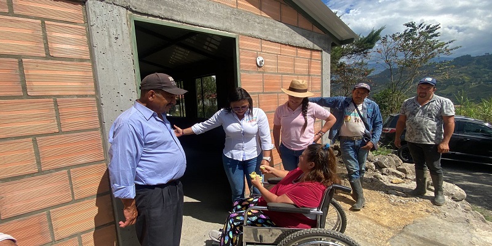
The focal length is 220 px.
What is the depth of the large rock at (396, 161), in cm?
515.6
